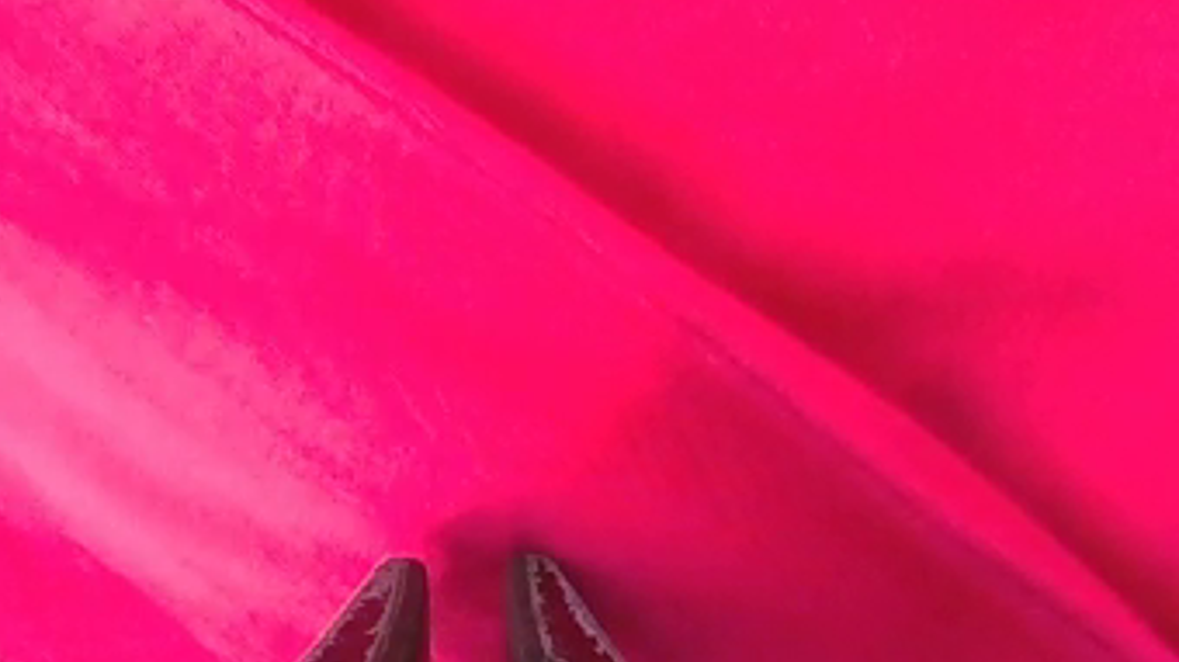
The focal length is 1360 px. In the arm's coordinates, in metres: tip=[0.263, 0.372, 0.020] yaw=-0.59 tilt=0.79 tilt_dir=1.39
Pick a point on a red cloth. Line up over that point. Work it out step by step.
Red cloth: pixel (157, 95)
Going straight down, the gripper lands at: (482, 575)
Gap right in the picture ≈ -0.041 m
Gap up in the picture ≈ 0.053 m
Picture right, in the arm's axes = (cos(yaw), sin(yaw)) = (cos(-0.59), sin(-0.59)) = (0.831, -0.556)
Picture up, in the arm's axes = (-sin(yaw), cos(yaw)) = (0.556, 0.831)
Move = gap right * picture right + gap up * picture up = -0.041 * (0.831, -0.556) + 0.053 * (0.556, 0.831) = (-0.005, 0.067) m
Target = tip + move = (0.263, 0.372) + (-0.005, 0.067) = (0.258, 0.439) m
Distance to move = sqrt((-0.005)^2 + 0.067^2) = 0.067 m
Lined up before moving (within 0.02 m)? 0.067 >= 0.02, so no
